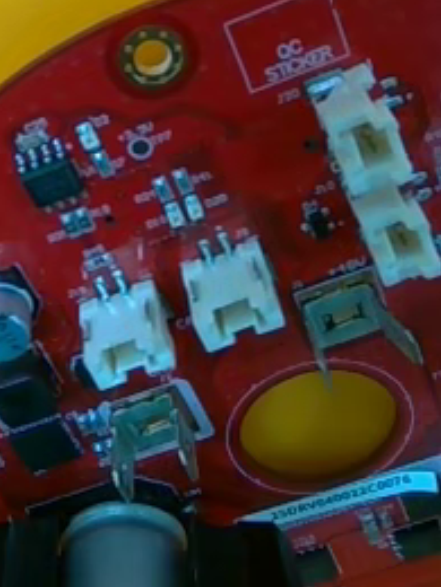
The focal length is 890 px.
The depth of the spot at pixel (12,360) is 9cm.
From the viewpoint of this photo, the spot at pixel (154,3) is 8cm away.
The distance between the lens and the spot at pixel (263,547) is 10cm.
A straight line from the spot at pixel (82,118) to the spot at pixel (12,360) would be 3cm long.
Relative to the camera, the spot at pixel (48,247) sits at a depth of 9cm.
As for the spot at pixel (82,118) and the spot at pixel (385,353), the farther away is the spot at pixel (385,353).
The z-distance from the camera to the spot at pixel (148,344) is 9cm.
